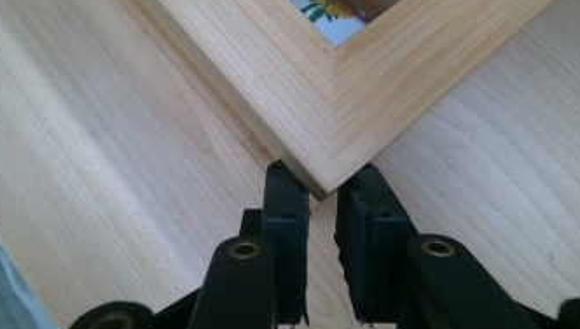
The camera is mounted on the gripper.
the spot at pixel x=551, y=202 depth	0.197 m
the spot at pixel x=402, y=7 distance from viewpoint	0.093 m
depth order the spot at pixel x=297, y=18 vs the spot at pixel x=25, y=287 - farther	the spot at pixel x=25, y=287
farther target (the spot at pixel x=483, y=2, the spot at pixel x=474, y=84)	the spot at pixel x=474, y=84
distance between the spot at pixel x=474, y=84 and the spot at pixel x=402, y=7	0.136 m
